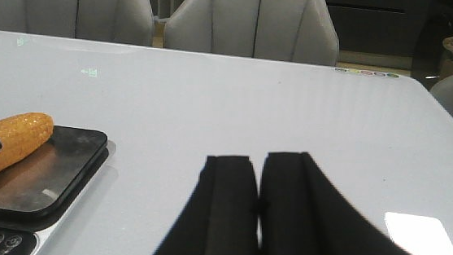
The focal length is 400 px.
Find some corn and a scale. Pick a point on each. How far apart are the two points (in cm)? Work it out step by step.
Corn: pixel (22, 133), depth ≈ 38.3 cm
Scale: pixel (35, 194), depth ≈ 34.9 cm
Offset in the image plane ≈ 5.7 cm
Depth offset = 38.3 - 34.9 = 3.4 cm
Total distance = √(offset in the image plane² + depth offset²) = √(5.7² + 3.4²) = 6.6 cm
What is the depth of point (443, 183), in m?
0.49
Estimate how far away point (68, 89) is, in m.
0.65
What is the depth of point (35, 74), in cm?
69.5
